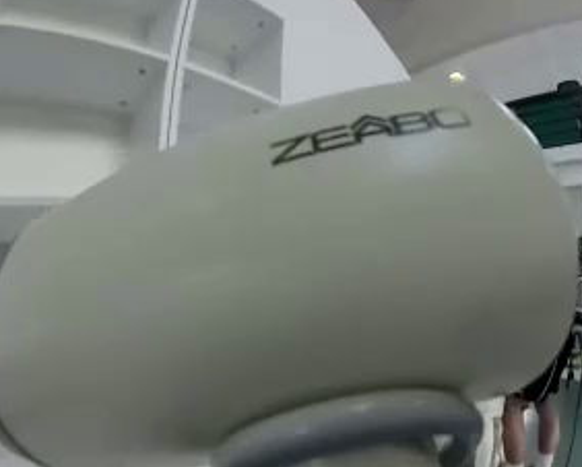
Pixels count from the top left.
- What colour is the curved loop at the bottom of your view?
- The curved loop is grey.
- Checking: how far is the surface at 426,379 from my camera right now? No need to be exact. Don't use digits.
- fifty-five millimetres
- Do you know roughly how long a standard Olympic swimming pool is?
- 50 metres
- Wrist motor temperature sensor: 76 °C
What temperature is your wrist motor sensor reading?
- 76 °C
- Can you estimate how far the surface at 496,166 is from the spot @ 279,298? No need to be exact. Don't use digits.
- fifty millimetres
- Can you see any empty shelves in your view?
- Yes, there are empty white shelves at the upper left.
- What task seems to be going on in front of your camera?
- It isn't clear from this view, as a large smooth object up close blocks most of the scene.
